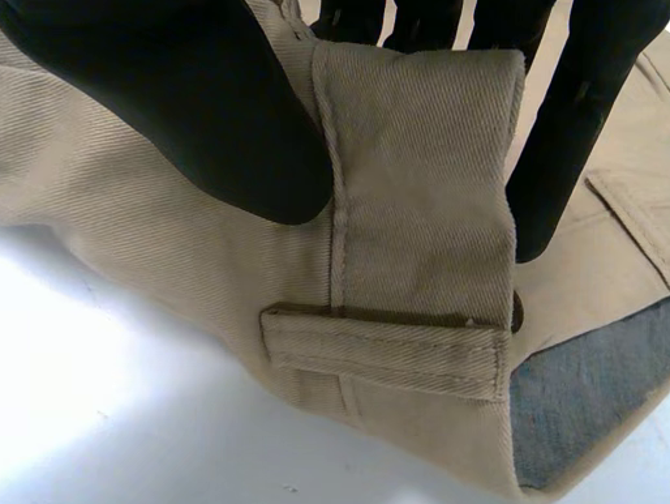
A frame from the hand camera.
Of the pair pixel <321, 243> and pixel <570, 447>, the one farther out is pixel <570, 447>.
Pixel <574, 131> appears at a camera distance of 5 inches.
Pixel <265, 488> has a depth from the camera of 5 inches.
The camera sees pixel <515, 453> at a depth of 6 inches.
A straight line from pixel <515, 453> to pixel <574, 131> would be 3 inches long.
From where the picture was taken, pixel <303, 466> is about 5 inches away.
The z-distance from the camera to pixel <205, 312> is 5 inches.
